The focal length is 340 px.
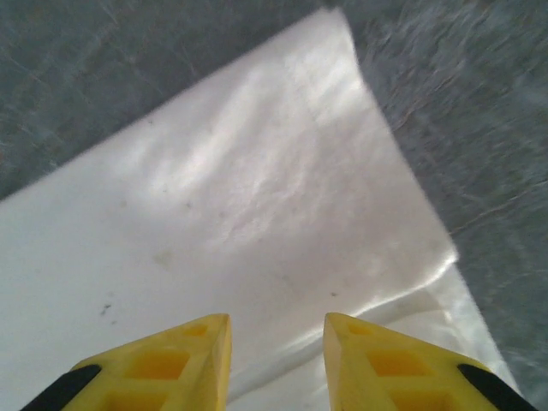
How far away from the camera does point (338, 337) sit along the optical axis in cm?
7.5

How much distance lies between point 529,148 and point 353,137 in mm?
69

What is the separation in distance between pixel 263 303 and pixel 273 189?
5.0cm

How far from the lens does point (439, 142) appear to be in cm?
13.4

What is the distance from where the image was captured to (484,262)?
13.6 centimetres

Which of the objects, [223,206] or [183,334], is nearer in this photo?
[183,334]

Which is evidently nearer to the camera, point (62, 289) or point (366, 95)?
point (366, 95)

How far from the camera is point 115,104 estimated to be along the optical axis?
0.15 meters

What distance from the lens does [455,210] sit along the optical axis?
0.445ft

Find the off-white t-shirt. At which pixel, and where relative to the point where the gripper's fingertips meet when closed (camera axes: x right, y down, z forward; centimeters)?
(258, 197), offset (-0.9, -3.7, 5.0)

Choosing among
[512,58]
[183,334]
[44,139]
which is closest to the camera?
[183,334]

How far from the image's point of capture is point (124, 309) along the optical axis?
6.07 inches

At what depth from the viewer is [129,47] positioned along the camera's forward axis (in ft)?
0.47

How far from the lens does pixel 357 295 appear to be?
142 mm

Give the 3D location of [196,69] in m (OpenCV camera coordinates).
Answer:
(-0.035, -0.057, 0.142)

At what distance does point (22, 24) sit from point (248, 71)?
10.5cm

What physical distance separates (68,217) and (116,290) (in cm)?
4.0

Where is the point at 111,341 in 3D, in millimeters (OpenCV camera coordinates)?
(-78, 65, 156)
